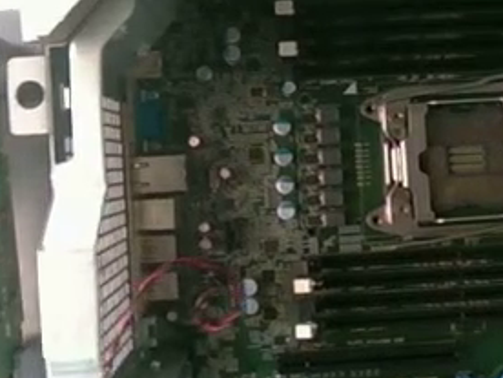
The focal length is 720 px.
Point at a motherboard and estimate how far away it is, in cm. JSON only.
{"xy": [396, 185], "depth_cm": 35.6}
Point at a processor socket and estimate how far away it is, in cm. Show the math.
Position in the image: (469, 147)
Endpoints: (460, 87), (467, 231)
Apparent size = sqrt((467 - 460)^2 + (231 - 87)^2) = 144 px
Physical size ≈ 7.2 cm
Distance = focal length * physical size / apparent size = 720 * 7.2 / 144 = 36.0 cm
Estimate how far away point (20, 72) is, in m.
0.224
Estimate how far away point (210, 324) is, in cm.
35.7
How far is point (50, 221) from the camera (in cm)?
21.4
